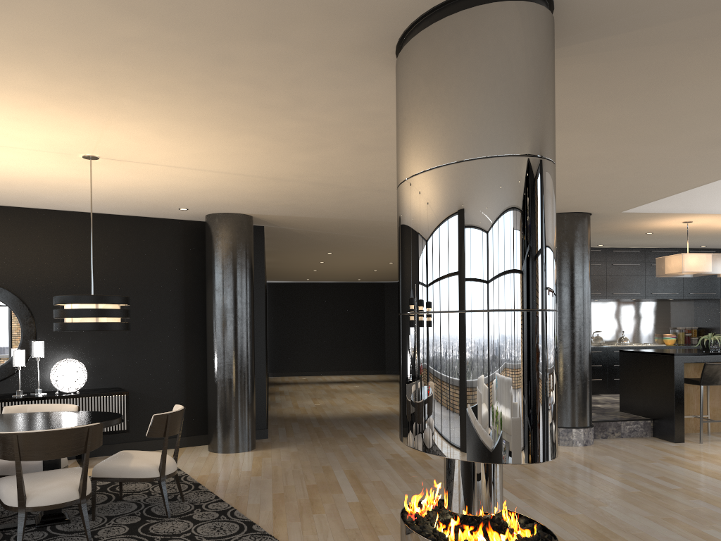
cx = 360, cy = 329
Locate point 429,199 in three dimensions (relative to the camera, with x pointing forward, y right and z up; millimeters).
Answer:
(2584, 285, 545)

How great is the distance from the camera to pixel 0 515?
186 inches

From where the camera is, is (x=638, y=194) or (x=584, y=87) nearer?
(x=584, y=87)

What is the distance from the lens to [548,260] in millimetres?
2438

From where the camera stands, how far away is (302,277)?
16.3 meters

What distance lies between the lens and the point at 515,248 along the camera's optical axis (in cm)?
238

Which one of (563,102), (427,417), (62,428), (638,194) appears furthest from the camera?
(638,194)

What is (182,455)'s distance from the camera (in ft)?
22.9

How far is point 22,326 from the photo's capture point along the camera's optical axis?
6.58 metres

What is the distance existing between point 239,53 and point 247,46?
9cm

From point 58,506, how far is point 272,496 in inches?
70.0

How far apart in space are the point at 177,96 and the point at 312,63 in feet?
2.93

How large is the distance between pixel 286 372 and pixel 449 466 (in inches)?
608

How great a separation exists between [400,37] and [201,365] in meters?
5.51

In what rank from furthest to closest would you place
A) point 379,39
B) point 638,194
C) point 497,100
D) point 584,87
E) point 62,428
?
point 638,194
point 62,428
point 584,87
point 379,39
point 497,100

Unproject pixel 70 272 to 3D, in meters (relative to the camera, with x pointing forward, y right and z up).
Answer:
(6.83, -3.19, 0.63)

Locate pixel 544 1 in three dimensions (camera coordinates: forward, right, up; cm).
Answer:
(247, 73, 131)

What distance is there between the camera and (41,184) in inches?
220

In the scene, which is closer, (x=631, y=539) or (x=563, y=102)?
(x=563, y=102)

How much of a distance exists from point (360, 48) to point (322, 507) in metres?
3.39

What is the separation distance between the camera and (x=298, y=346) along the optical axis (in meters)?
18.0

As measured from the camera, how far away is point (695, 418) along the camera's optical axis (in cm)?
807
